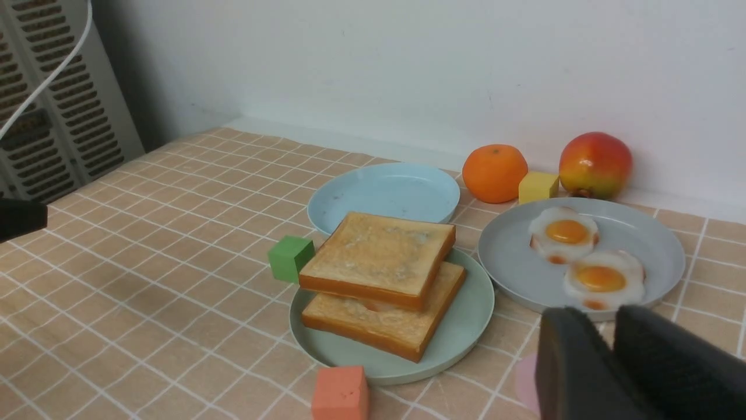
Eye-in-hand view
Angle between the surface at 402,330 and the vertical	89 deg
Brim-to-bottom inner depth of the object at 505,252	0.016 m
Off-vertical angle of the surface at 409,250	86 deg
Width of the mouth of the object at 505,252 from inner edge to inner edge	0.174 m
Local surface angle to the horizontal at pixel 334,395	3 deg
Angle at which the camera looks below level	31 deg
